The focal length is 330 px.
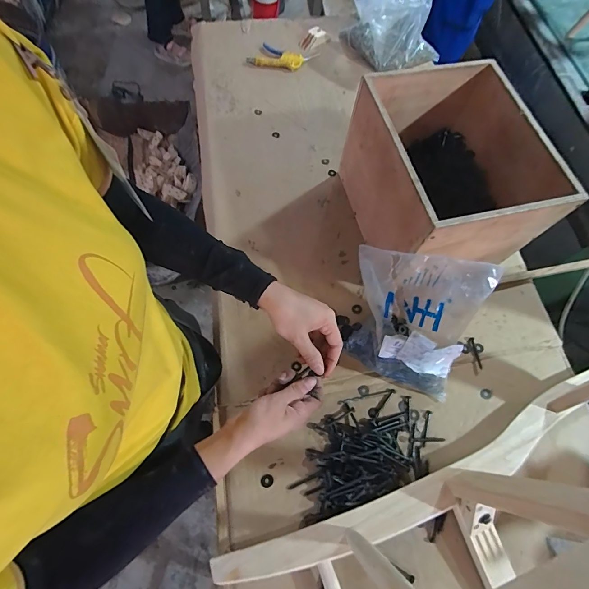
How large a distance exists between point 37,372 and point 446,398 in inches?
24.06

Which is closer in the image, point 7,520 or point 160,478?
point 7,520

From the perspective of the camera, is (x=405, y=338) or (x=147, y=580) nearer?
(x=405, y=338)

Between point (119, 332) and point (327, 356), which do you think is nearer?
point (119, 332)

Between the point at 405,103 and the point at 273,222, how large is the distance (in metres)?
0.347

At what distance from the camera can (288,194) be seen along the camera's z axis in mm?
778

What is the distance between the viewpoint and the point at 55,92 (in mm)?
236

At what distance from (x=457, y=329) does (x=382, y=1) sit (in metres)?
0.899

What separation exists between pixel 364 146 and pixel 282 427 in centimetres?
52.3

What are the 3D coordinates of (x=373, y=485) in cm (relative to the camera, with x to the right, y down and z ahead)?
(12.6, 30.4, 53.2)

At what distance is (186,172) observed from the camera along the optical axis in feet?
5.265

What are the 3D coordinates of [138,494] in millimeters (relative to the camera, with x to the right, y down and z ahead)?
(-162, 208, 348)

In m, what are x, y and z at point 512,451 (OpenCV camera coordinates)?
(0.351, 0.252, 0.538)

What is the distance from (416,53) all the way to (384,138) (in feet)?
2.065

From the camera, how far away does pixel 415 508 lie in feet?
1.642

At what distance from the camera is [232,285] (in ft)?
1.412

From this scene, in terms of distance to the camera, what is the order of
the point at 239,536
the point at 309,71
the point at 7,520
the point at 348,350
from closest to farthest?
the point at 7,520
the point at 239,536
the point at 348,350
the point at 309,71

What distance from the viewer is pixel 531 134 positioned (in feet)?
1.844

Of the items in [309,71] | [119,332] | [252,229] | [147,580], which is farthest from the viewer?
[147,580]

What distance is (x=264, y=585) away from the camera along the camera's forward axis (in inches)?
19.73

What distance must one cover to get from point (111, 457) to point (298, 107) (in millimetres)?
906

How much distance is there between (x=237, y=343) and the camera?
0.625 m

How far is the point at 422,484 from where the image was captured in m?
0.523
